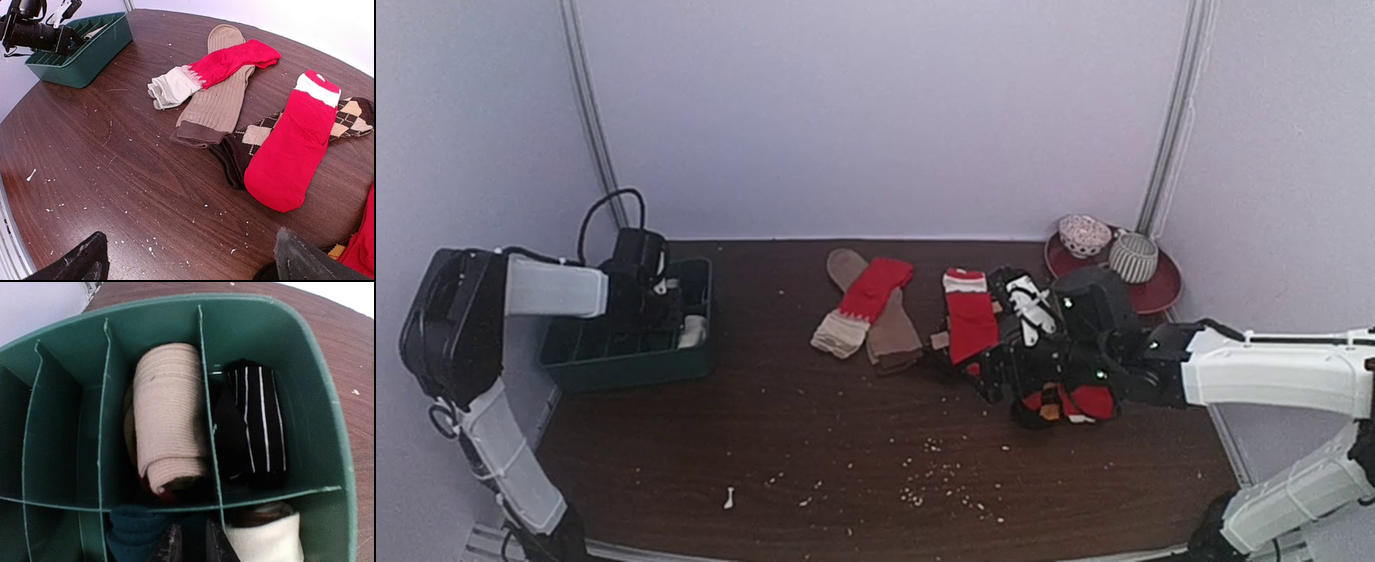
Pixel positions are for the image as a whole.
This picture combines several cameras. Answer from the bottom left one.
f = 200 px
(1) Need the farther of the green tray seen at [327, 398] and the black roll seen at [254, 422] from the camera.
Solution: black roll
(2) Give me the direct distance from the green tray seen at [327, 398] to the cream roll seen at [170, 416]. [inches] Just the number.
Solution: 3.3
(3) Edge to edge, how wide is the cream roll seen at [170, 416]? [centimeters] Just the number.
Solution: 4.0
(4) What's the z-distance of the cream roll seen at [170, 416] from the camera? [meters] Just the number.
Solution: 0.103
